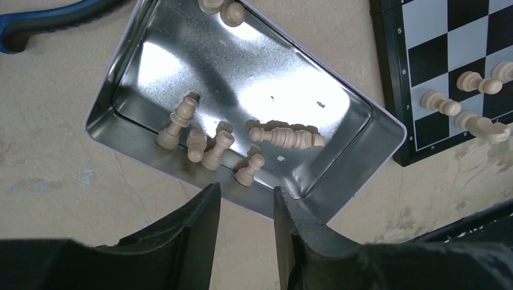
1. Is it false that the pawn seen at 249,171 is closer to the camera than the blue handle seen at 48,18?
yes
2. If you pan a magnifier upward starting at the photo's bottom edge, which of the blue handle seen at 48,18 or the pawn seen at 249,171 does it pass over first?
the pawn
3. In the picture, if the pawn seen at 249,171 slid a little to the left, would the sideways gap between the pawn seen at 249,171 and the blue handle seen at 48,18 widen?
no
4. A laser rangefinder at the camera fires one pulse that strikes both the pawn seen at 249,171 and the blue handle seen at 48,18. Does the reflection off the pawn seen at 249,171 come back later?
yes
